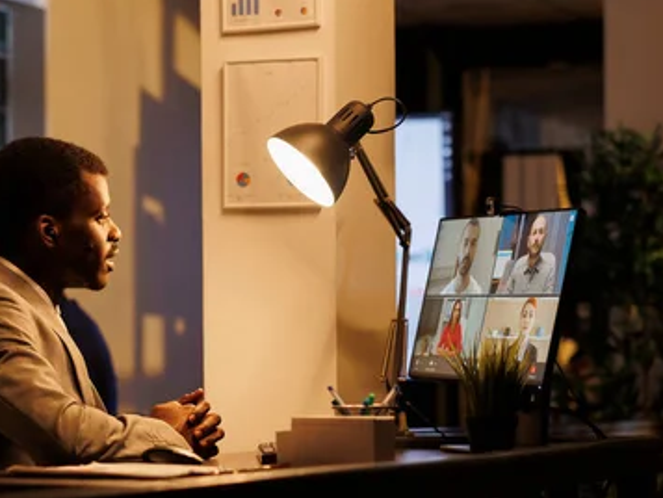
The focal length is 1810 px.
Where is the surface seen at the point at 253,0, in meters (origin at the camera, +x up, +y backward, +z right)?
(0.60, -4.43, -0.19)

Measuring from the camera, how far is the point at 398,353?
3799 millimetres

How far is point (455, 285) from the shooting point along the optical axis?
3662 millimetres

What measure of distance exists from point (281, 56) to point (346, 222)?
43 centimetres

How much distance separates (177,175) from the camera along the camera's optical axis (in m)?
8.44

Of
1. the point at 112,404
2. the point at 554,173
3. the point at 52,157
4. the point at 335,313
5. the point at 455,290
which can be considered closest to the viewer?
the point at 52,157

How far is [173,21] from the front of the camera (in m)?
8.45

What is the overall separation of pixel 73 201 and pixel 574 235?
980 millimetres

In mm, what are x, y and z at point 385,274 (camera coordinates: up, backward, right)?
(-63, -4546, 135)

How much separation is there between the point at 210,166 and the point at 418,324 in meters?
0.94

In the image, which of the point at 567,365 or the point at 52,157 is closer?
the point at 52,157

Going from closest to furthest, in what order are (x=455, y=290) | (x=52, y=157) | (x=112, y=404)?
(x=52, y=157)
(x=455, y=290)
(x=112, y=404)

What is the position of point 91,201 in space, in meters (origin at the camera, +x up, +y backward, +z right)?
(0.08, -2.97, -0.39)

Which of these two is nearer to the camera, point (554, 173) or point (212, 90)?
point (212, 90)

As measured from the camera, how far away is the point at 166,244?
327 inches

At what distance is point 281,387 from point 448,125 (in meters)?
5.55

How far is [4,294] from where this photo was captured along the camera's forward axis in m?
2.79

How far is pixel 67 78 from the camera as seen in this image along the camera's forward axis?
755cm

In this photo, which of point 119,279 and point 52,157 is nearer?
point 52,157

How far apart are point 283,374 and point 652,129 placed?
348 centimetres

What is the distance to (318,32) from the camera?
14.4ft

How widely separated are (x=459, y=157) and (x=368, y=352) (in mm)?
5396

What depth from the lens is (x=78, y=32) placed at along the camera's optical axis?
7671 mm
